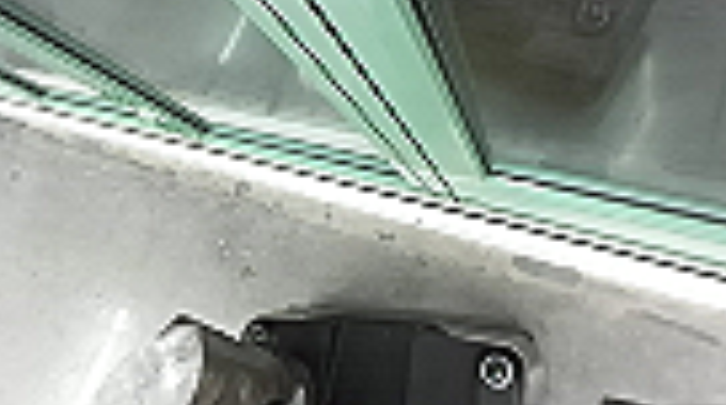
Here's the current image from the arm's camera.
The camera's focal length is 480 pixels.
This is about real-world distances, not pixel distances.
**Give me the direct distance from the point at x=488, y=343 to the point at x=525, y=247.**
12.6 inches

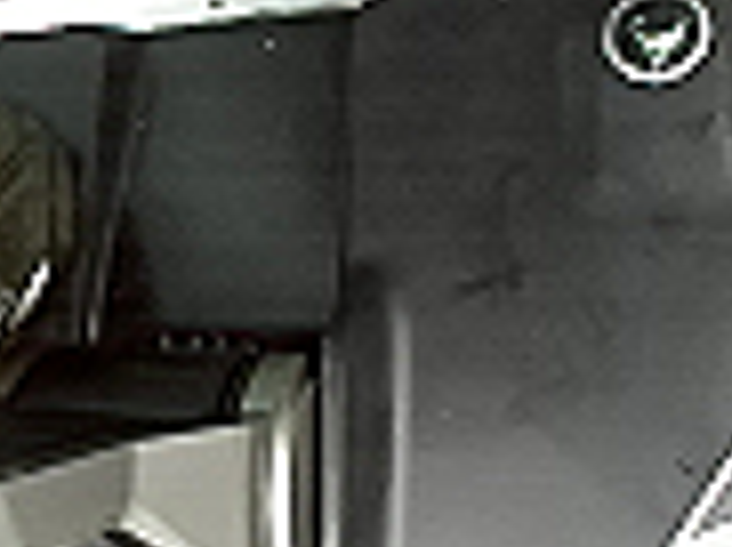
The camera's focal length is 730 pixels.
**Give me the direct distance from the point at x=124, y=213 to the point at x=357, y=164.**
6.5 inches

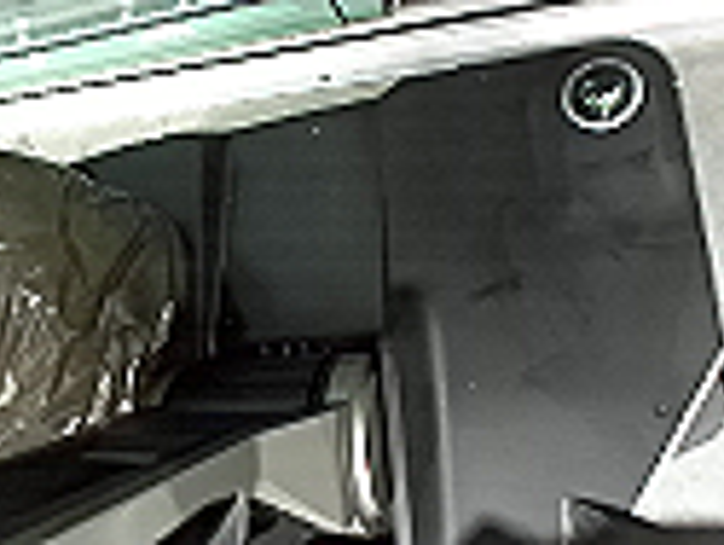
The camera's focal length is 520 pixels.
**Give me the direct distance from the point at x=686, y=217 to the point at x=501, y=339.**
6.1 inches

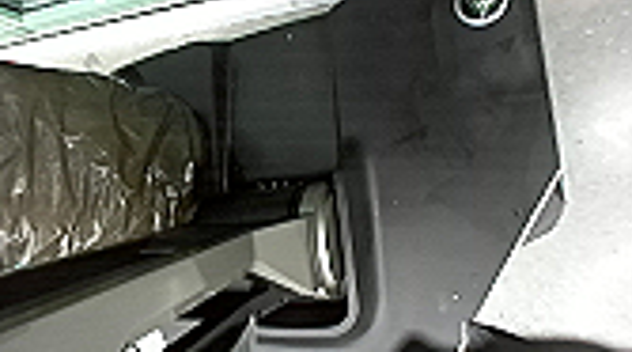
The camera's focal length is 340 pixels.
**Give me the direct distance from the point at x=255, y=179 to the point at x=614, y=285.**
24.6 inches

